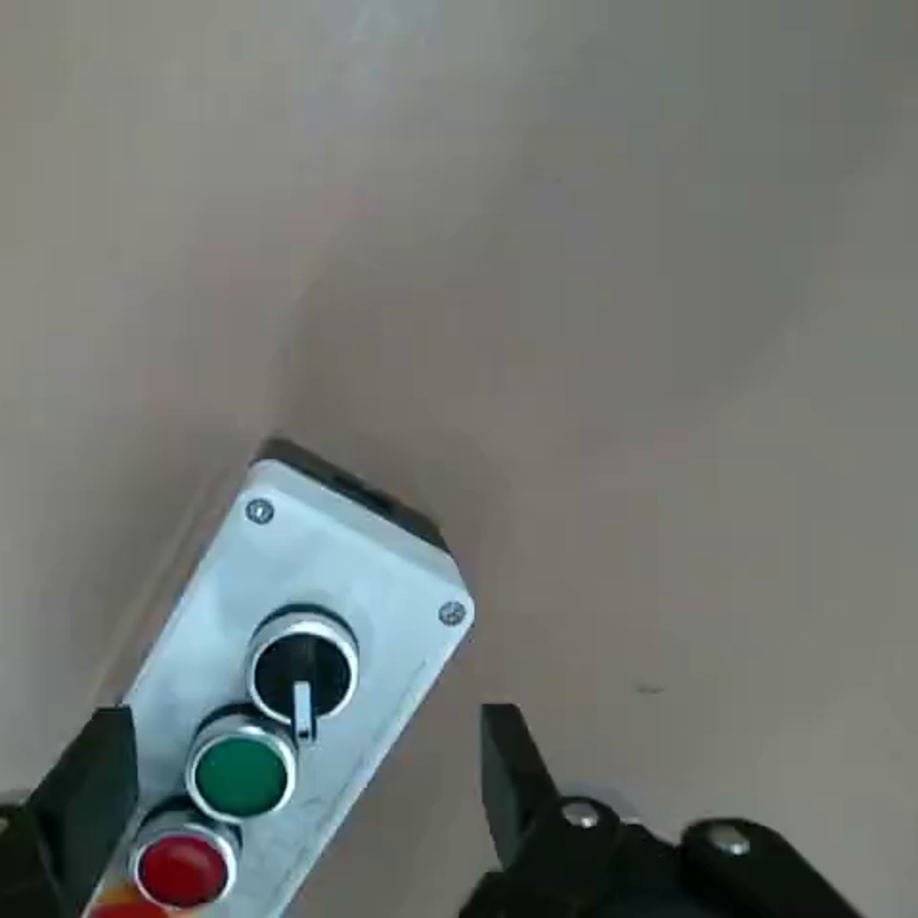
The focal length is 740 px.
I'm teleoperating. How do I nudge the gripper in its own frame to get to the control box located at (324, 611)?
1 mm to the right, 12 mm up, 38 mm forward
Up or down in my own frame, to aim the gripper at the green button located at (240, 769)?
down
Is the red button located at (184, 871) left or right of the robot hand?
left
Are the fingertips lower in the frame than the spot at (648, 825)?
no
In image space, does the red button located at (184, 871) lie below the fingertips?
yes
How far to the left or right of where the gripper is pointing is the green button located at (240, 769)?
21 mm to the left
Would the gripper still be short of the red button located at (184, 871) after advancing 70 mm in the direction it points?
no
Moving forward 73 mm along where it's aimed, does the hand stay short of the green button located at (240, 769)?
no
